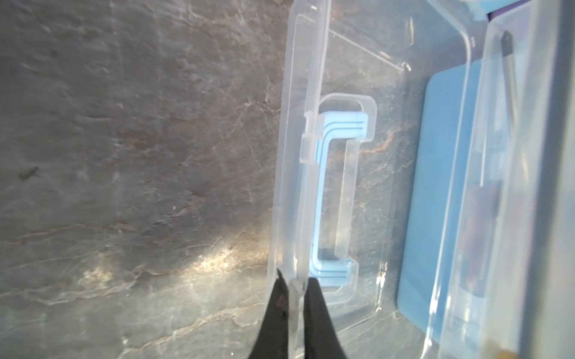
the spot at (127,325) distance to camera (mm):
108
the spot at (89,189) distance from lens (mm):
95
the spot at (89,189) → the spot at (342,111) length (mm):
160
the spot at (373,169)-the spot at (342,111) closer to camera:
spot at (342,111)
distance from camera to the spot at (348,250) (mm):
183
